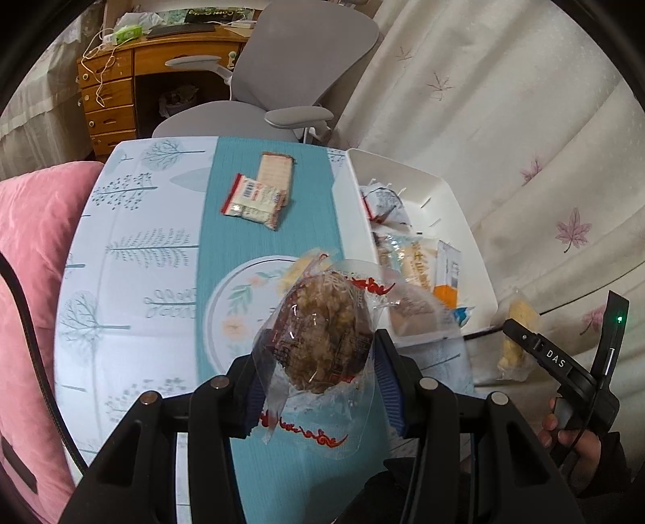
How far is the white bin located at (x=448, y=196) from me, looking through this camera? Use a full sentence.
From where the picture was taken, the white bin located at (x=448, y=196) is about 44.4 cm away.
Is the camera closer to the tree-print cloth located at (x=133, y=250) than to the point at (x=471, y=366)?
yep
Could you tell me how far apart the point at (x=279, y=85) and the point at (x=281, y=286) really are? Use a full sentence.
Measured in 3D, the distance from the point at (x=279, y=85) to the point at (x=281, y=286) is 71.5 cm.
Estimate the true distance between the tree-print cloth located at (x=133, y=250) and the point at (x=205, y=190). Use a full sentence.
Going straight from the tree-print cloth located at (x=133, y=250) to the point at (x=205, y=190) covers 14.6 cm.
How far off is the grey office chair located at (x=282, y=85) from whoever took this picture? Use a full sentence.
The grey office chair located at (x=282, y=85) lies at roughly 63.3 cm from the camera.
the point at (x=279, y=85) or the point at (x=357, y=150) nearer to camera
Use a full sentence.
Of the two, the point at (x=279, y=85) and the point at (x=357, y=150), the one nearest the camera is the point at (x=357, y=150).
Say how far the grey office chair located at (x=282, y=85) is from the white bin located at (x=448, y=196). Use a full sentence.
The estimated distance from the white bin located at (x=448, y=196) to the grey office chair located at (x=282, y=85) is 62.7 cm.
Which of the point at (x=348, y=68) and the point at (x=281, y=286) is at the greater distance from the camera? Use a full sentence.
Between the point at (x=348, y=68) and the point at (x=281, y=286), the object deeper in the scene is the point at (x=348, y=68).
